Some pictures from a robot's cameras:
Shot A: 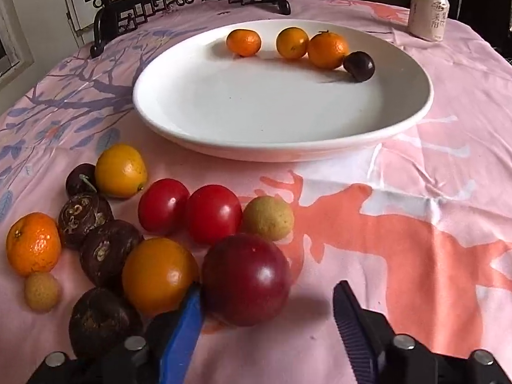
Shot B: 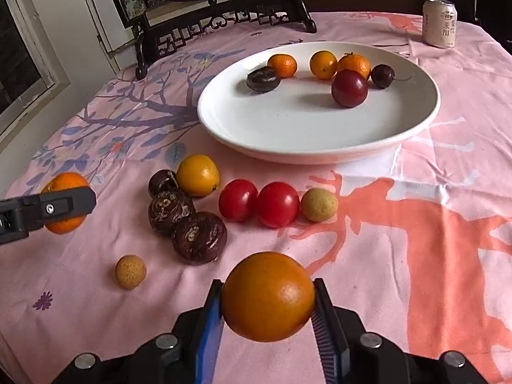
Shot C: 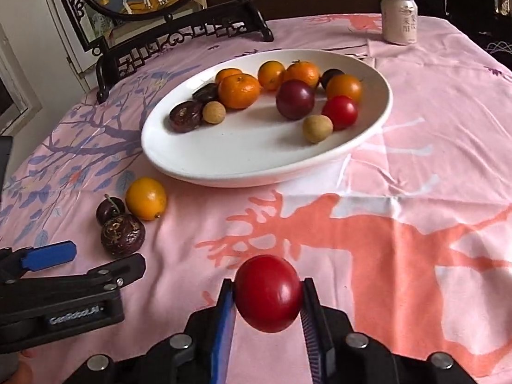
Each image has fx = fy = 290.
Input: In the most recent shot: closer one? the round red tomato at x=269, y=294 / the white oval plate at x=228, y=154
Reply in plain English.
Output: From the camera's viewpoint, the closer of the round red tomato at x=269, y=294 and the white oval plate at x=228, y=154 is the round red tomato.
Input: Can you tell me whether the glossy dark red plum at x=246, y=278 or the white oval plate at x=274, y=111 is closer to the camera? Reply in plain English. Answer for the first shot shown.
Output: Between the glossy dark red plum at x=246, y=278 and the white oval plate at x=274, y=111, the lens is nearest to the glossy dark red plum.
